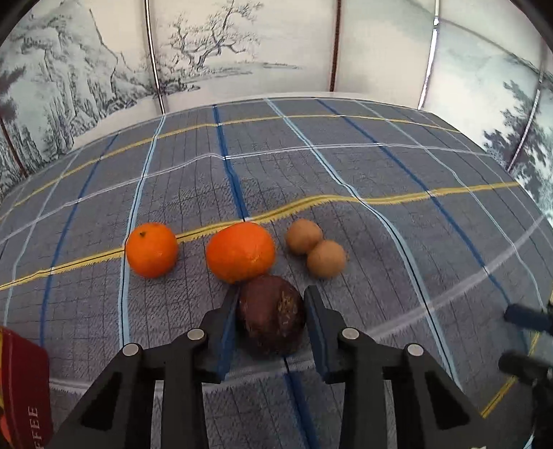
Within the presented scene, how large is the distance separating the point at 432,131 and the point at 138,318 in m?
0.577

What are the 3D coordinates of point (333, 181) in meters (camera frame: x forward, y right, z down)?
(0.214, 0.057, -0.043)

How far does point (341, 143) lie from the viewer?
0.273 meters

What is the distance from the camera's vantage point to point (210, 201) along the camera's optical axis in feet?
0.621

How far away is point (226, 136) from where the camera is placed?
0.281m

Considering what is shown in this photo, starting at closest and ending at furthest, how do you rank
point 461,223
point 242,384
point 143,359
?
1. point 143,359
2. point 242,384
3. point 461,223

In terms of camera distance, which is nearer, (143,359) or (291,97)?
(143,359)

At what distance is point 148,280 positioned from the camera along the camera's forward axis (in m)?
0.137

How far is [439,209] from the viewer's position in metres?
0.195

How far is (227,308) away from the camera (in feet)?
0.304

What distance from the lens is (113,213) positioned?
0.601 ft

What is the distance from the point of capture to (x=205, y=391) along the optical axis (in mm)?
91

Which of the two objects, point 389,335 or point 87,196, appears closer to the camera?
point 389,335

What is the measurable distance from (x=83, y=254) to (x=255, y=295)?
177mm

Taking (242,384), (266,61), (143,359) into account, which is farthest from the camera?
(266,61)

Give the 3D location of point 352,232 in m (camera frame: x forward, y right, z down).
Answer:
(0.160, 0.057, 0.006)

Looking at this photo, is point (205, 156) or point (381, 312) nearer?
point (381, 312)

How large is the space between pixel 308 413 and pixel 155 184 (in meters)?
0.242

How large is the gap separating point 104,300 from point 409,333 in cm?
21.7

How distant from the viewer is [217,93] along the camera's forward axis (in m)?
0.503

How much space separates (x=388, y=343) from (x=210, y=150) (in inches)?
10.48

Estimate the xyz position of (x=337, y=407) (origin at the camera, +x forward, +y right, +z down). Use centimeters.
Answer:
(8.6, 3.4, 9.8)

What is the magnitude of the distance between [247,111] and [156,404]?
1.340 feet
